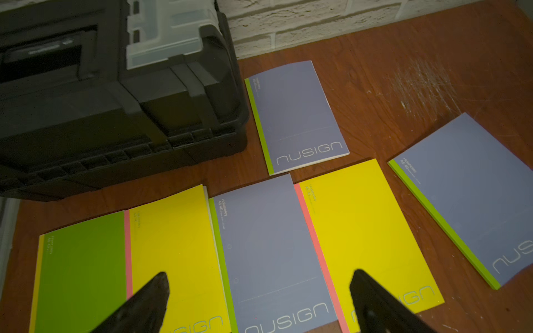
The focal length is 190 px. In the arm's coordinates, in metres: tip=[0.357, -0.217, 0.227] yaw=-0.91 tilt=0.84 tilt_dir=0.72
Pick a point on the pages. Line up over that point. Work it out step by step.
Pages: at (472, 184)
Spot straight below the gripper: (271, 255)
Error right in the picture ≈ 0.329 m
Error up in the picture ≈ 0.101 m
Picture right, in the arm's axes = (cos(yaw), sin(yaw)) = (cos(-0.91), sin(-0.91)) = (0.614, -0.790)
Picture up, in the arm's axes = (-sin(yaw), cos(yaw)) = (0.790, 0.614)
Move = error right * picture right + error up * picture up = 0.329 * (0.614, -0.790) + 0.101 * (0.790, 0.614) = (0.282, -0.198) m
New position = tip + move = (0.357, -0.217) + (0.282, -0.198) = (0.639, -0.415) m
Length of the move = sqrt(0.282^2 + (-0.198)^2) = 0.345 m
Already lined up (within 0.02 m)? 0.345 >= 0.02, so no
